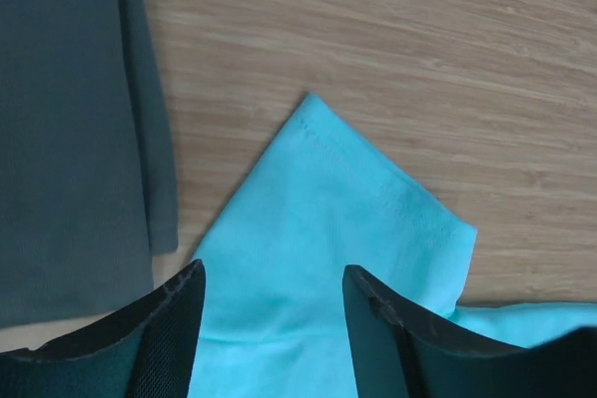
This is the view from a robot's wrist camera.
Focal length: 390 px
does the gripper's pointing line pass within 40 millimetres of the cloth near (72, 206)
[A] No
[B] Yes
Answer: [A]
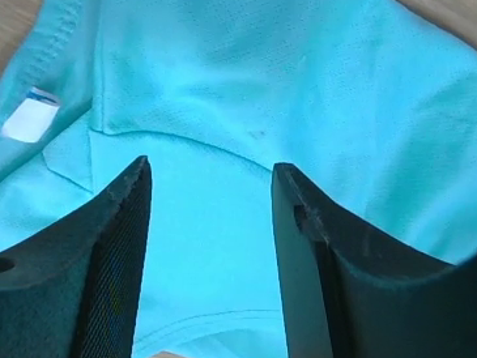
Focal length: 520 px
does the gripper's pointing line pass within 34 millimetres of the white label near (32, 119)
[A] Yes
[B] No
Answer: [B]
